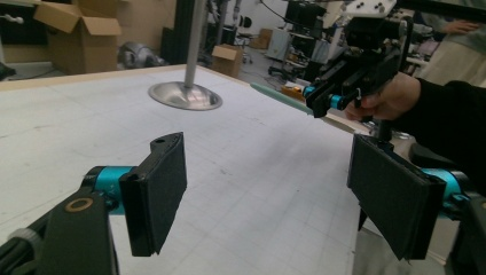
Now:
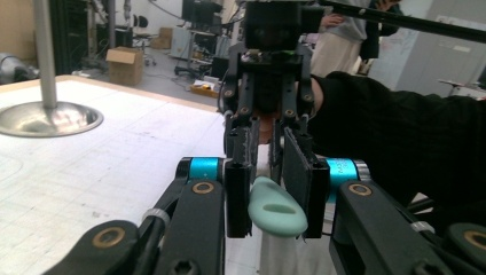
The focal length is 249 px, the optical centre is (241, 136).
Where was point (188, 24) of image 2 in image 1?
[289, 26]
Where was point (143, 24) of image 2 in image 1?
[247, 25]
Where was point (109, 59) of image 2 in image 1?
[214, 54]
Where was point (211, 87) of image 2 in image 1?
[301, 90]
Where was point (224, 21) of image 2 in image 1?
[325, 25]
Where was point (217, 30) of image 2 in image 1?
[317, 34]
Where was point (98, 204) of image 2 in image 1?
[224, 165]
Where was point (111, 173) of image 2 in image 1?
[231, 145]
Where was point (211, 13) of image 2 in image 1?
[314, 16]
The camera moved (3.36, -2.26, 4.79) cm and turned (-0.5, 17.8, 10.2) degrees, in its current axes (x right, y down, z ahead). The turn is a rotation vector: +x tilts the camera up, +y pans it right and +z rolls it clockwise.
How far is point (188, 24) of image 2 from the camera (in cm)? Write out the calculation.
In image 1: (289, 26)
Lens distortion: small
Without the rotation = (289, 26) rotated by (0.5, -17.8, -10.2) degrees = (191, 23)
Disparity in x = 191 - 188 = 3 px, too small to triangulate
Depth ~ 365.6 cm
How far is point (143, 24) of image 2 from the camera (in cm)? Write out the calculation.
In image 1: (247, 25)
Lens distortion: small
Without the rotation = (247, 25) rotated by (0.5, -17.8, -10.2) degrees = (146, 24)
Disparity in x = 146 - 143 = 3 px, too small to triangulate
Depth ~ 347.1 cm
